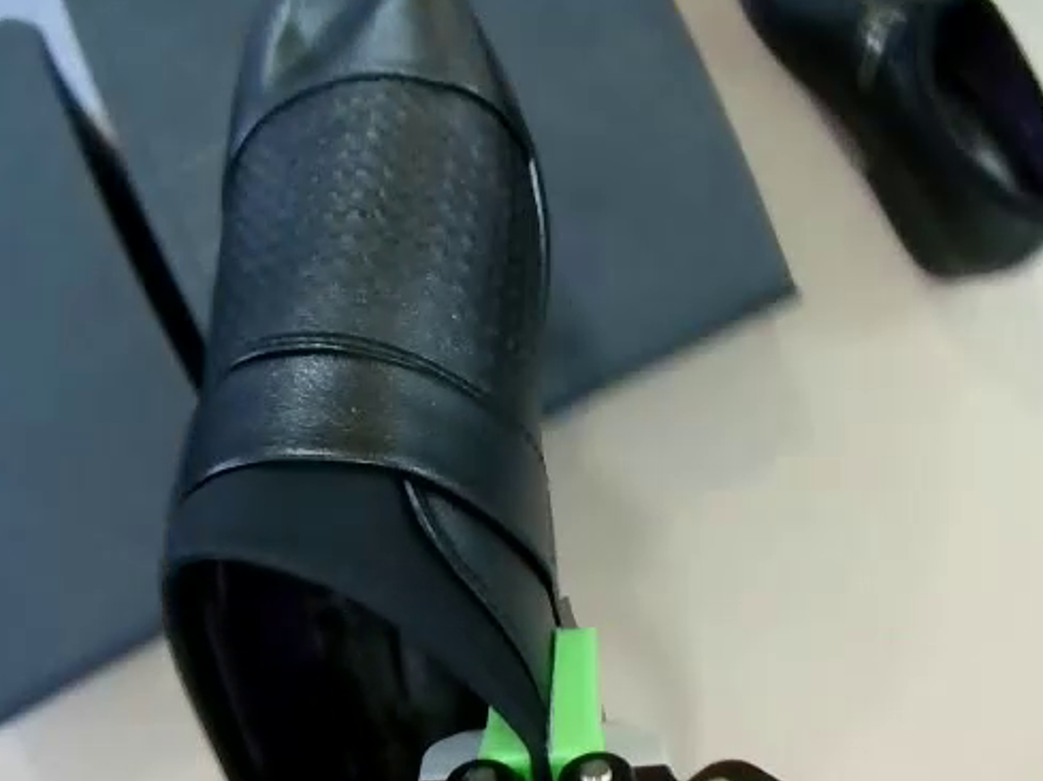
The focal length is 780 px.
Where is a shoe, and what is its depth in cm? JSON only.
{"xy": [359, 568], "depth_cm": 11.6}
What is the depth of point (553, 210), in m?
0.27
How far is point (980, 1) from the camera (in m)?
0.26
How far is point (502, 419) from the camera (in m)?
0.14
